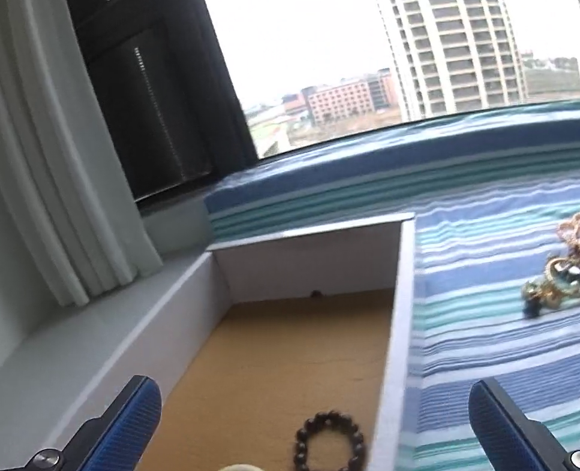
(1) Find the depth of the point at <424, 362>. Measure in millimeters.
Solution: 353 mm
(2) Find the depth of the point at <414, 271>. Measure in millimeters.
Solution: 340 mm
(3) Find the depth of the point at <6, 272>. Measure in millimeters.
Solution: 761 mm
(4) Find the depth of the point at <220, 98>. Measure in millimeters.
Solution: 887 mm
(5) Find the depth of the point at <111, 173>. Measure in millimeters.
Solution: 778 mm
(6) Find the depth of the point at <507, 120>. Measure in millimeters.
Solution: 706 mm
